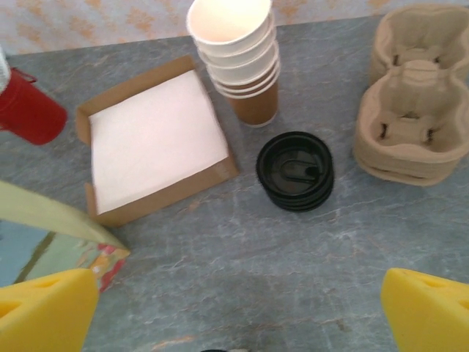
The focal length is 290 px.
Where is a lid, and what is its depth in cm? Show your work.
Pixel: (294, 168)
Edge pixels: (256, 170), (333, 170)
Size in the image = 333 - 256 = 77 px
Actual size ~ 8.8 cm
Distance from the camera = focal length * actual size / size in the image = 290 * 8.8 / 77 = 33.1 cm
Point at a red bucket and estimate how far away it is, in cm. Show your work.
Pixel: (30, 114)
Edge pixels: (20, 136), (40, 91)
Size in the image = sqrt((40 - 20)**2 + (136 - 91)**2) = 49 px
Actual size ~ 8.6 cm
Distance from the camera = focal length * actual size / size in the image = 290 * 8.6 / 49 = 50.9 cm
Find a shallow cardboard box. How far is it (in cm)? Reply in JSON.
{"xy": [223, 170], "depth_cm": 38.8}
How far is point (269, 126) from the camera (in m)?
0.43
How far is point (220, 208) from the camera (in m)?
0.40
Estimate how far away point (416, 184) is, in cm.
31.3
